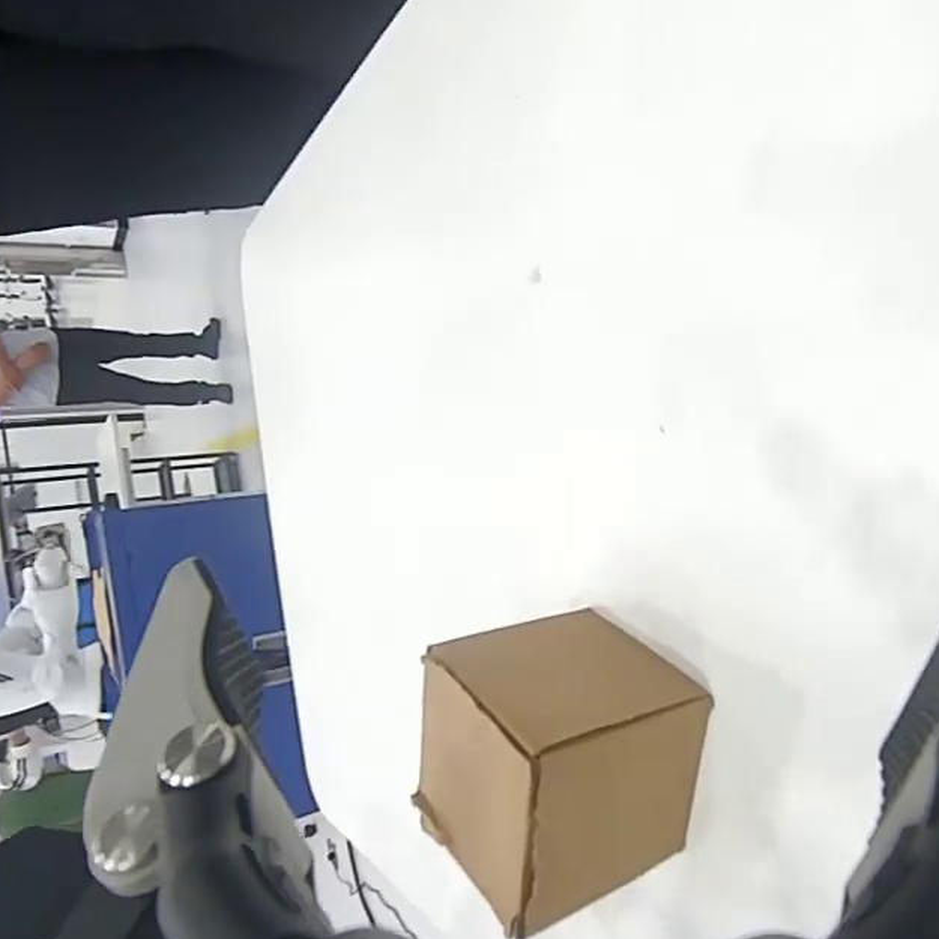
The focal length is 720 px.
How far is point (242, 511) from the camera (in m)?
1.313
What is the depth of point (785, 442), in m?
0.229
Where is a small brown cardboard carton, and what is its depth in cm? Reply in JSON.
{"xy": [562, 739], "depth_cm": 23.1}
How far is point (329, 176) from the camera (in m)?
0.485
